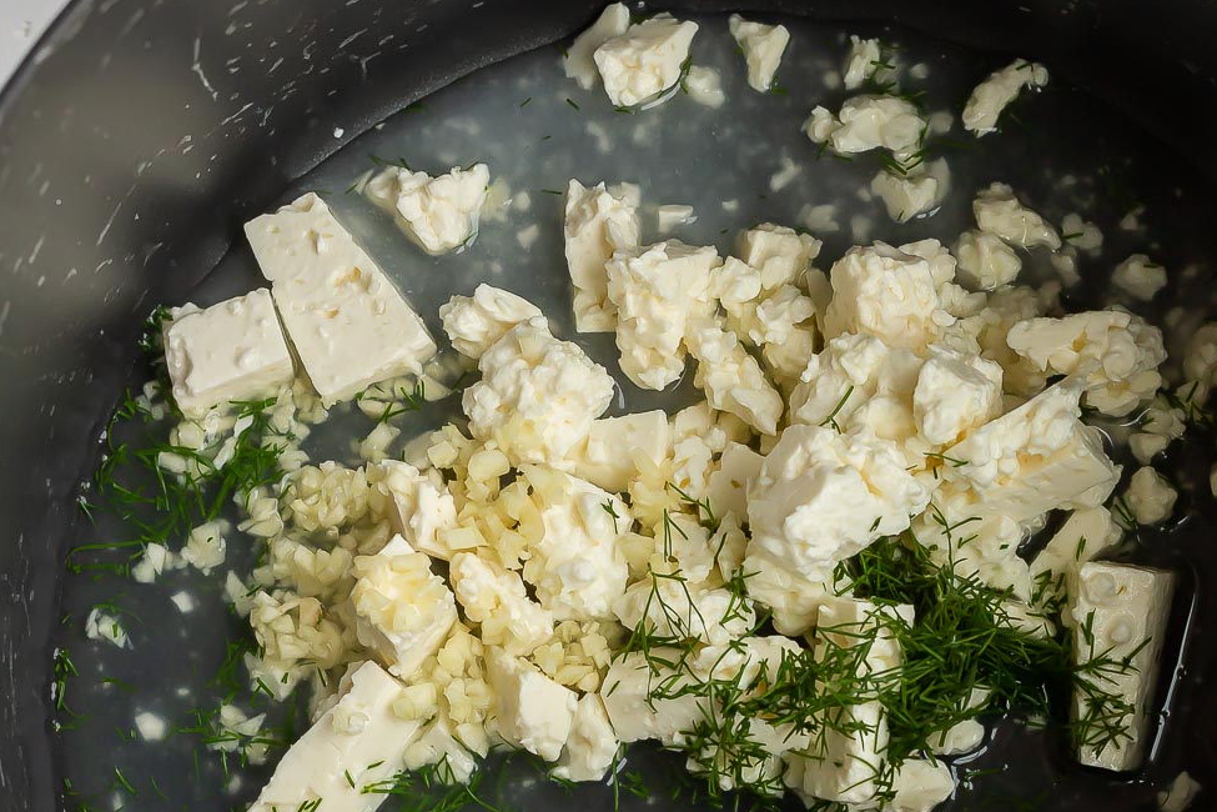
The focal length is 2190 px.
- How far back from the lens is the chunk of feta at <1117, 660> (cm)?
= 39.9
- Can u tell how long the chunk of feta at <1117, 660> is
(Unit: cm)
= 3.7
